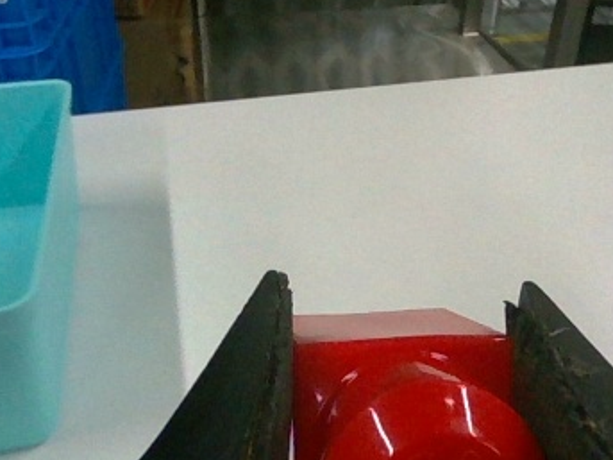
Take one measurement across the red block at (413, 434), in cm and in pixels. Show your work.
Real size ≈ 2.7 cm
Edge pixels: (292, 434), (533, 434)
Size in the image = 533 − 292 = 241 px
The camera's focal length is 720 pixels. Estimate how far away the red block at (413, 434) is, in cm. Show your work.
Depth = focal length × real size / size in the image = 720 × 2.7 / 241 = 8.1 cm
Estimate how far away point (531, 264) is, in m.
0.518
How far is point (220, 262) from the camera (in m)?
0.500
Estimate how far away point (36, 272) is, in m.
0.334
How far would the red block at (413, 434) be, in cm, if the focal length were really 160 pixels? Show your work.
Depth = focal length × real size / size in the image = 160 × 2.7 / 241 = 1.8 cm
